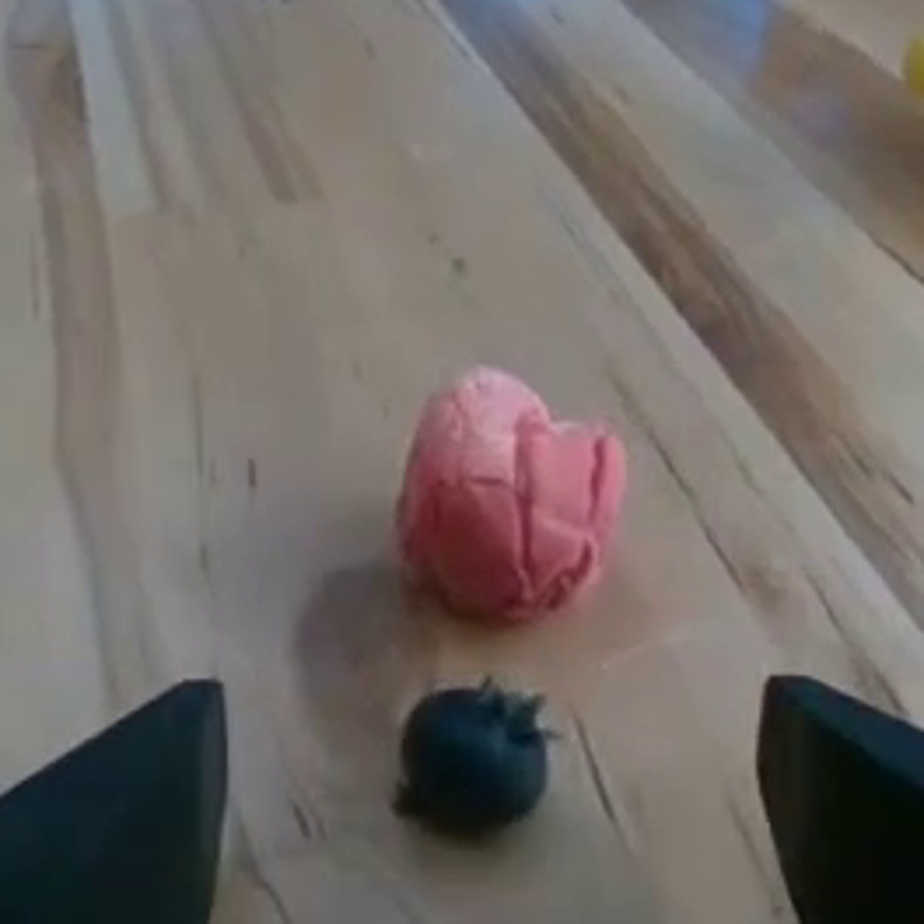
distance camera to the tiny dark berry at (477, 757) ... 4.5 in.
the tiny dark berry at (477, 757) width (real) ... 0.6 in.
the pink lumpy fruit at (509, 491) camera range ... 5.0 in.
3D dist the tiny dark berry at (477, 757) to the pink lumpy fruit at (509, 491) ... 1.2 in.
